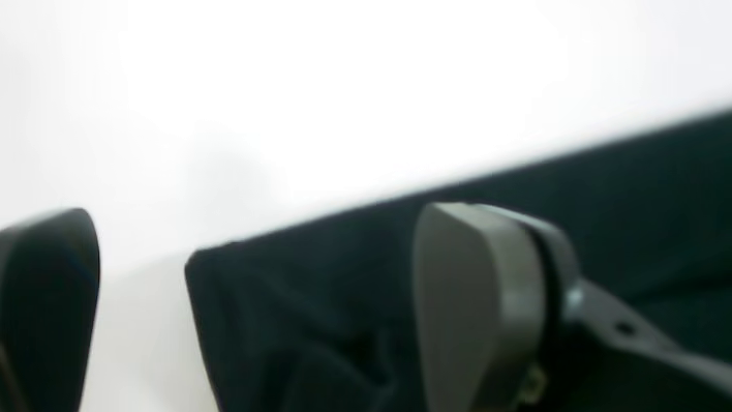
Judging by eye, the point at (318,117) is 21.2 cm from the camera.
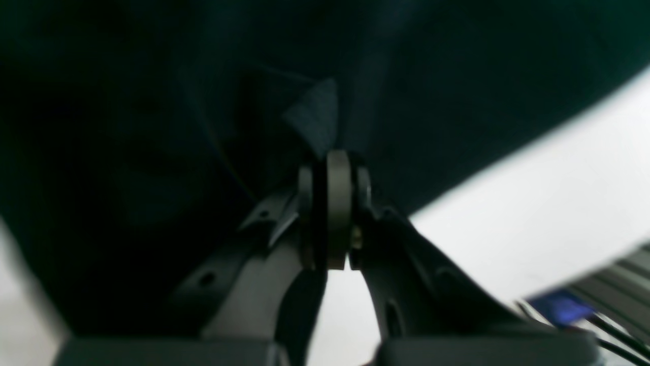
Judging by eye, the point at (426,189) is 14.6 cm from the camera.
